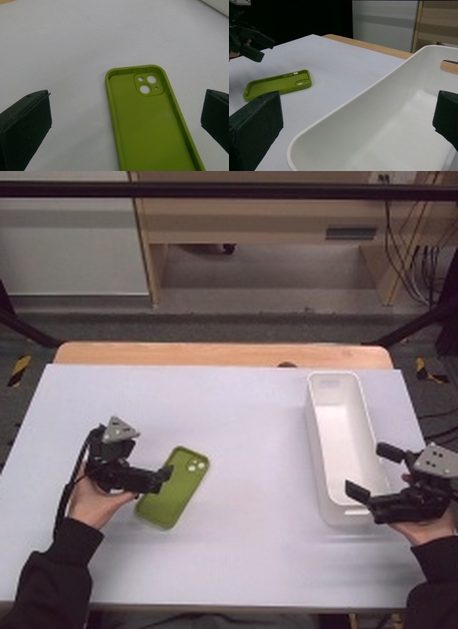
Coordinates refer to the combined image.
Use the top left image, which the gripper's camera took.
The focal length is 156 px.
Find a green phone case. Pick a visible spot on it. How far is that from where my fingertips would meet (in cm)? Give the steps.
Where the fingertips would meet: pixel (123, 95), depth ≈ 11.4 cm
Green phone case: pixel (152, 118), depth ≈ 17.2 cm
Ahead = object depth - fingertip depth = 17.2 - 11.4 = 5.8 cm
Right of the fingertips ≈ 3.8 cm
Down from the fingertips ≈ 2.9 cm
Distance = sqrt(ahead^2 + right^2 + down^2) = sqrt(5.8^2 + 3.8^2 + 2.9^2) = 7.5 cm
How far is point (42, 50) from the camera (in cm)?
21.7
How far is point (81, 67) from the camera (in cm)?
20.5
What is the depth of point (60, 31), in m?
0.239
